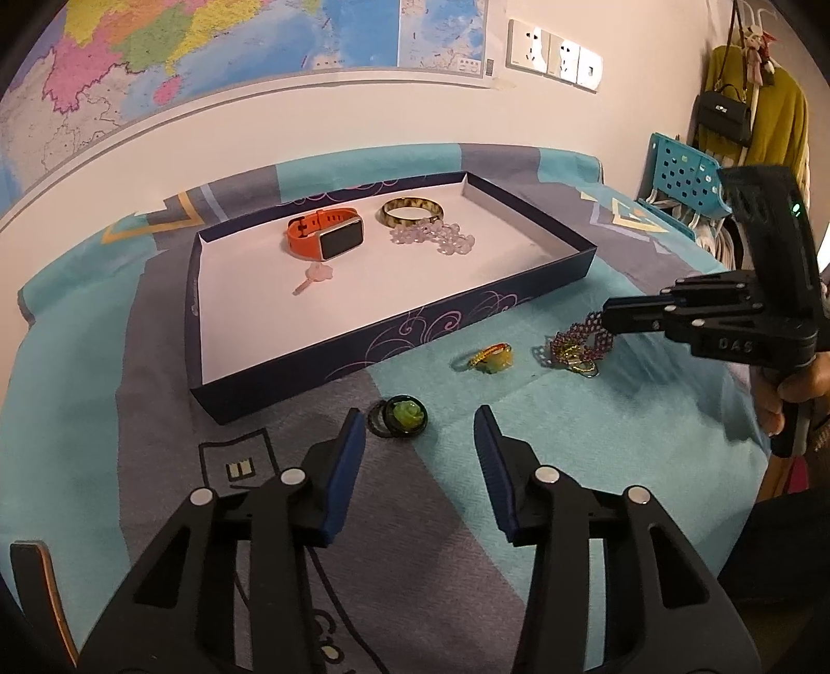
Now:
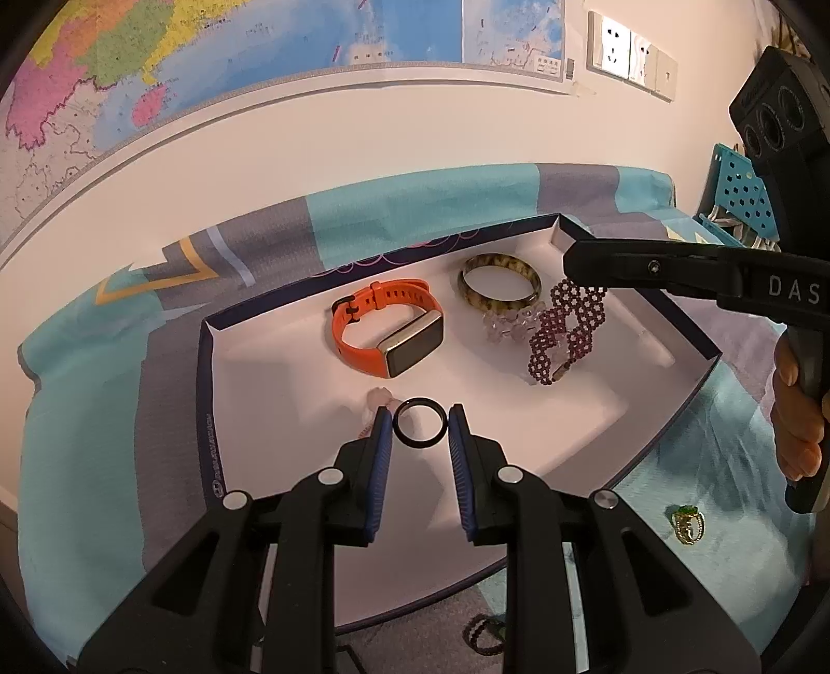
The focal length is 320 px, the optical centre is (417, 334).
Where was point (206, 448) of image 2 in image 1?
[191, 290]
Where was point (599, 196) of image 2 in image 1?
[522, 170]
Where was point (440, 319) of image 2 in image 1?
[359, 222]
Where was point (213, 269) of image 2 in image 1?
[201, 217]
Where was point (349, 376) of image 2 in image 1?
[296, 262]
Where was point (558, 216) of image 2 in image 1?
[466, 174]
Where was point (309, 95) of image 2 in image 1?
[283, 91]
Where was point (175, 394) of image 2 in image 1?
[167, 287]
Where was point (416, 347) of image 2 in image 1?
[343, 239]
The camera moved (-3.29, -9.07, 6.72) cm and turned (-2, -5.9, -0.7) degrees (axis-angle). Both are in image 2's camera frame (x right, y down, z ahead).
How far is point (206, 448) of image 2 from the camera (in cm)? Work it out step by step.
Match in image 1: (191, 290)
Lens distortion: too large to triangulate
Depth by eye ≈ 11.8 cm
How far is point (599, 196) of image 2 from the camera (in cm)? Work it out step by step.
Match in image 1: (522, 170)
Lens distortion: too large to triangulate
Depth by eye ≈ 36.5 cm
